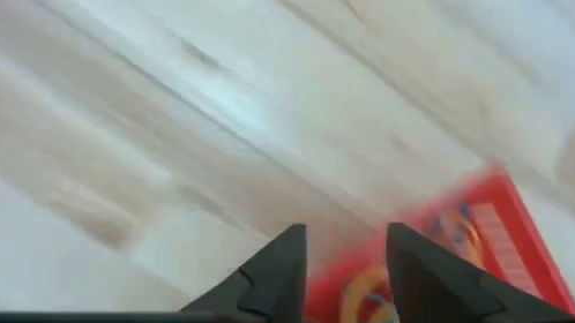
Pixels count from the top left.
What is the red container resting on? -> The red container is resting on a pale surface with a wood-grain look.
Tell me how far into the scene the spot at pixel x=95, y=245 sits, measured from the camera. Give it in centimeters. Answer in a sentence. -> The distance from the camera to the spot at pixel x=95, y=245 is 17.9 cm.
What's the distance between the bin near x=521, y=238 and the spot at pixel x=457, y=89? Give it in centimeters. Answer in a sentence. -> The bin near x=521, y=238 and the spot at pixel x=457, y=89 are 10.2 cm apart.
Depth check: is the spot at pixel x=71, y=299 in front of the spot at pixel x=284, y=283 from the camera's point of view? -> no
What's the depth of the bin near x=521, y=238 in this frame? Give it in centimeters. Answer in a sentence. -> The range from the camera to the bin near x=521, y=238 is 16.5 cm.
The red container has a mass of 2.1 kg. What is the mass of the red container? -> The red container has a mass of 2.1 kg.
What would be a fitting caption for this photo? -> A gripper's dark fingers over a red container on a pale wood-look surface.
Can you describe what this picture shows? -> A blurry close-up shows two dark gripper fingers at the bottom edge, in front of a red container with yellowish items in it, on a light wood-patterned surface.
